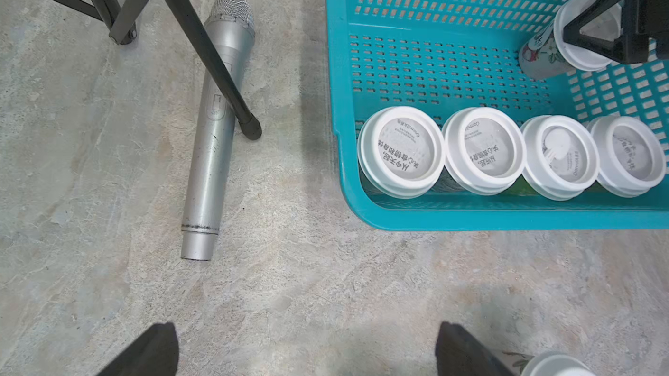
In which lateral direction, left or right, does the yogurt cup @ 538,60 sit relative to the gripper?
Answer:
I'm going with right.
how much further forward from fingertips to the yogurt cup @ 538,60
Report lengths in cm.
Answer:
Close to 30.7 centimeters.
